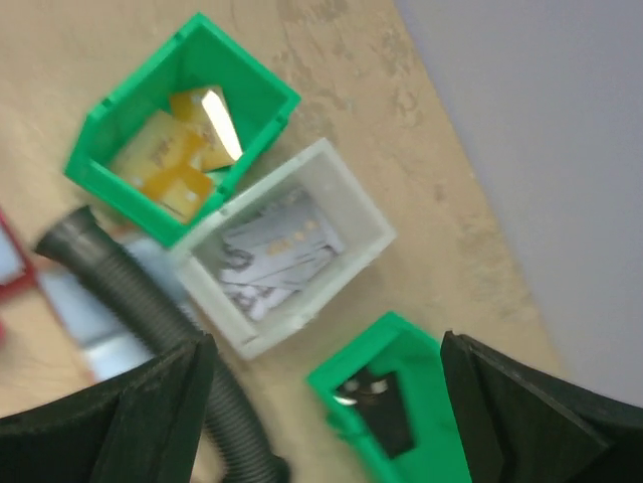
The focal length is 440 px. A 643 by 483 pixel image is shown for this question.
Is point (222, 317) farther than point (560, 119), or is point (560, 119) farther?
point (560, 119)

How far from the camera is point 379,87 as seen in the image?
55.7cm

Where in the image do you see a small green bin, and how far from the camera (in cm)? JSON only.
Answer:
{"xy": [404, 392], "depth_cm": 47.5}

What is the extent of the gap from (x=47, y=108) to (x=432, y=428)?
0.506m

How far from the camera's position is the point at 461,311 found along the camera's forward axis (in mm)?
534

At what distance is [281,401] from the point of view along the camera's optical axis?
430 mm

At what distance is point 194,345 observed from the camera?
0.127m

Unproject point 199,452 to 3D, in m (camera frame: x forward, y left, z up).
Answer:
(0.395, 0.110, -0.191)

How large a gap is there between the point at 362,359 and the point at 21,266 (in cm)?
30.6

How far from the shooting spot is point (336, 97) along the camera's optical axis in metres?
0.529

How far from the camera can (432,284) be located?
0.527 meters

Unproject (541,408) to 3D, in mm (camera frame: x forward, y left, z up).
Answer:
(79, -41, -31)

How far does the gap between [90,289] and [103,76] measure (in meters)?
0.220

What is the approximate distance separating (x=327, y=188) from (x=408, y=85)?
0.226 m

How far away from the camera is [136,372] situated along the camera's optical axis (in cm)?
10.2

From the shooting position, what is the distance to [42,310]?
374 millimetres

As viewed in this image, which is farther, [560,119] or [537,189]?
[537,189]
